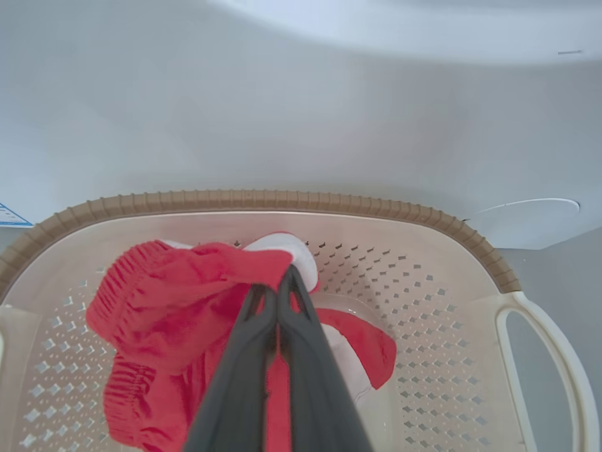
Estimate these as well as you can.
- distant one of the surface at <363, 264>, the surface at <184, 22>: The surface at <363, 264>.
- straight-line distance the surface at <48, 37> to the surface at <324, 90>: 10 cm.
- point-to-point distance the surface at <123, 128>–the surface at <363, 264>: 17 cm.
- lens-to-surface at <430, 213> distance: 18 cm.
- the surface at <48, 37> camera distance: 9 cm.
- the surface at <430, 213> → the surface at <15, 24> length: 20 cm.
